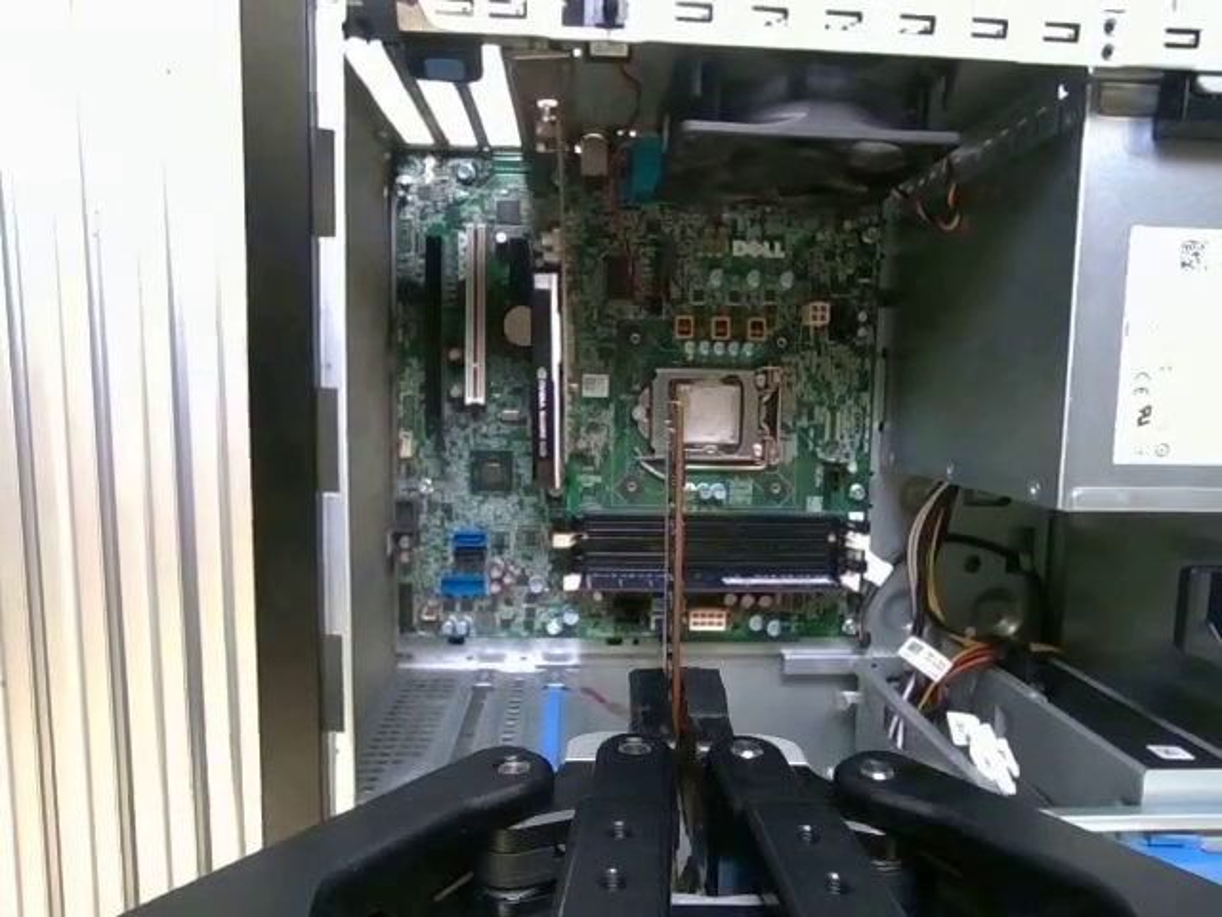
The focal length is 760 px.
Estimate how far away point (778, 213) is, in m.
0.380
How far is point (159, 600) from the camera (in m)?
0.399
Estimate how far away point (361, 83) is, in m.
0.291
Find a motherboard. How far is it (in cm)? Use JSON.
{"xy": [736, 310], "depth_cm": 38.4}
